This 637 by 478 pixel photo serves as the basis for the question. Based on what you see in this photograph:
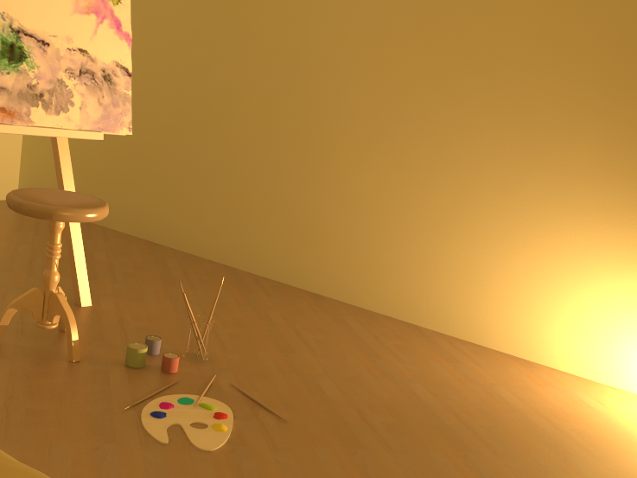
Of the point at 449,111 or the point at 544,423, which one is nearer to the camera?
the point at 544,423

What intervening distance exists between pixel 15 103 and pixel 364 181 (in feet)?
5.75

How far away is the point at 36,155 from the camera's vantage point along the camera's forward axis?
4948 mm

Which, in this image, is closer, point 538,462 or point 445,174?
point 538,462

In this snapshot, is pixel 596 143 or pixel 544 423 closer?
pixel 544 423

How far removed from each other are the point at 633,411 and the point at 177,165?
106 inches

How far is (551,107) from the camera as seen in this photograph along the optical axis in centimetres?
349

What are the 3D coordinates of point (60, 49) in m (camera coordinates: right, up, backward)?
(-1.02, 0.75, -3.02)

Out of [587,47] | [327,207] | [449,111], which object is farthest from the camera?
[327,207]

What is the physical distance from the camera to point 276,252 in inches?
166

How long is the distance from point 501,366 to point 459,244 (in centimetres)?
62

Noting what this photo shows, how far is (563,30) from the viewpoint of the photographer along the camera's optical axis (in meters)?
3.44

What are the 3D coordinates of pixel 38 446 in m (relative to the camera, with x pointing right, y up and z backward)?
(-0.77, -0.57, -2.06)

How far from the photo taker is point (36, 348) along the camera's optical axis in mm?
2703

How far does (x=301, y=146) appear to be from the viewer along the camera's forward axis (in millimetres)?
4072

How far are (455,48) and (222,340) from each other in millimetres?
1749

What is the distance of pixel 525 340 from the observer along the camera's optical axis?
12.0ft

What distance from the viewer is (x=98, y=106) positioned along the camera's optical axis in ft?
10.4

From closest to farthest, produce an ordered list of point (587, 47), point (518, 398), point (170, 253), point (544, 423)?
point (544, 423) < point (518, 398) < point (587, 47) < point (170, 253)

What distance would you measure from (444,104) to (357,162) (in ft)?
1.73

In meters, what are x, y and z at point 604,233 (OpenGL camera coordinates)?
(1.26, 0.02, -3.45)

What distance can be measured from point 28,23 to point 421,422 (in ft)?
6.86

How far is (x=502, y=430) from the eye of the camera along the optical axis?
9.11ft
